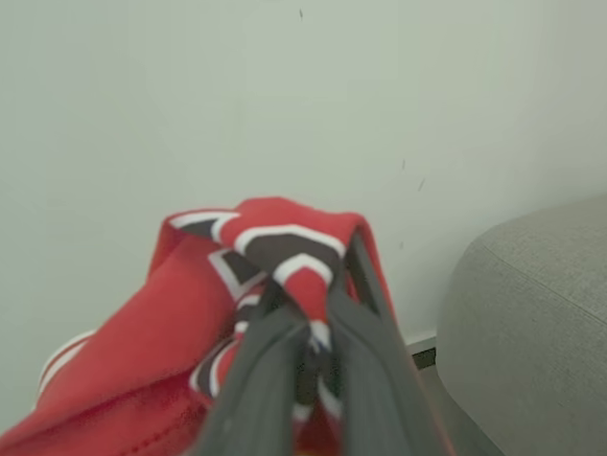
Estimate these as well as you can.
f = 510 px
(1) Between the spot at 21,101 and the spot at 34,297, how far is it in millimeters?
Solution: The spot at 34,297 and the spot at 21,101 are 227 mm apart.
(2) Compute the norm of the vector from the spot at 301,46 to the spot at 417,165. I need it in millimeters.
Solution: A straight line from the spot at 301,46 to the spot at 417,165 would be 245 mm long.
(3) How long would a straight line from the spot at 581,340 to the spot at 225,109 be in millimeters?
Solution: The real-world distance between the spot at 581,340 and the spot at 225,109 is approximately 460 mm.
(4) Compute the depth of the spot at 417,165 in camera coordinates. I need it in millimeters.
Solution: The range from the camera to the spot at 417,165 is 728 mm.
